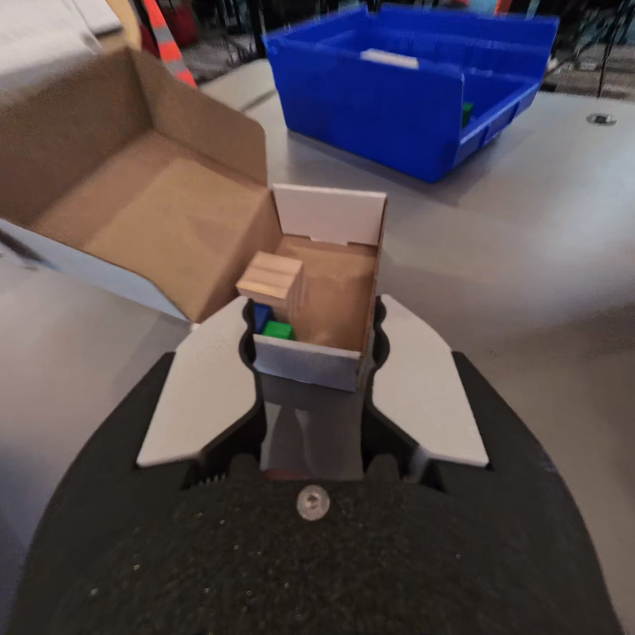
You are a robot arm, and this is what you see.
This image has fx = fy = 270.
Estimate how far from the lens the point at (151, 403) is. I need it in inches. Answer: 2.8
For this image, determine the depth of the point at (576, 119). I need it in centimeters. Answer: 38.2
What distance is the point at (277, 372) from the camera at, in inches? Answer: 7.5
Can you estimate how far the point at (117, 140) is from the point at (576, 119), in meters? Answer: 0.572
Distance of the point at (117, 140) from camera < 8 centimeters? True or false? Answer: false
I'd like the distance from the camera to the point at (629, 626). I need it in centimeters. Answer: 12.0
